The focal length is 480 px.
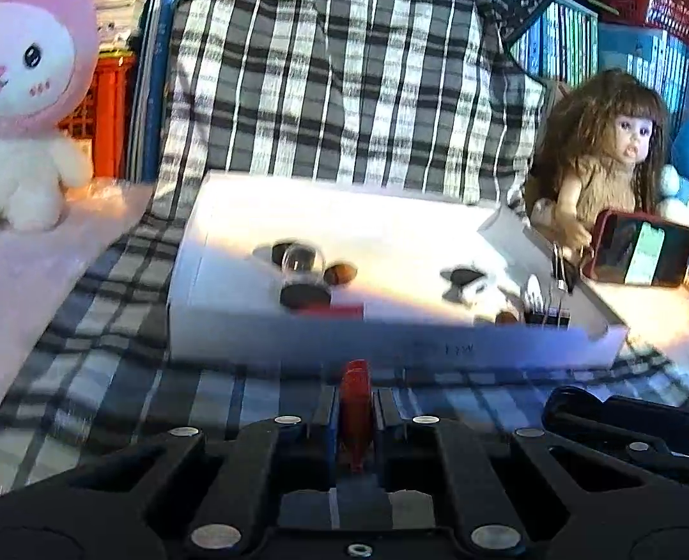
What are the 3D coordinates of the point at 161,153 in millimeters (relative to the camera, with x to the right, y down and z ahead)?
(-171, -118, 413)

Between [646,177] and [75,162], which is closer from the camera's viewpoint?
[75,162]

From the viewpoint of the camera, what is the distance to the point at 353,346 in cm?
25.2

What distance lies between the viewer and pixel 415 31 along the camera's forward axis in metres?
0.44

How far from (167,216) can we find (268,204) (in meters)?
0.09

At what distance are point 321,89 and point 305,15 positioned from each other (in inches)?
3.13

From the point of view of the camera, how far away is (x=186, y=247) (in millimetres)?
289

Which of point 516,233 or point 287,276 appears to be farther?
point 516,233

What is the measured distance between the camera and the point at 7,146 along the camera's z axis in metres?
0.32

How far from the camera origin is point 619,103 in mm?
426

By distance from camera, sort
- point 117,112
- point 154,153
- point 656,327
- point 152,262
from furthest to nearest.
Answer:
point 154,153 > point 117,112 > point 656,327 > point 152,262

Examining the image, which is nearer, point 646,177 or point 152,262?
point 152,262

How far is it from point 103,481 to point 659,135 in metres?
0.60

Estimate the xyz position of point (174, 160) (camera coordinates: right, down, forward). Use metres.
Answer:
(-0.158, -0.110, 0.413)

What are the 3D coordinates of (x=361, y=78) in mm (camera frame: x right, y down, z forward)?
(16, -200, 445)

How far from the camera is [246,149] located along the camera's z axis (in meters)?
0.43

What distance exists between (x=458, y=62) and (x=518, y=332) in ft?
1.04

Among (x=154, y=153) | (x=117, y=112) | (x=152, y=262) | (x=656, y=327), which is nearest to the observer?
(x=152, y=262)

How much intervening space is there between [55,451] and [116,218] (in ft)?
0.87

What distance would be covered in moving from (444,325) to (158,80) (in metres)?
0.38

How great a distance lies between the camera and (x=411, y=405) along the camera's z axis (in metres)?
0.24

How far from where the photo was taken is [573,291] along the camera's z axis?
356 mm

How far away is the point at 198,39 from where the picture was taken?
0.39 m
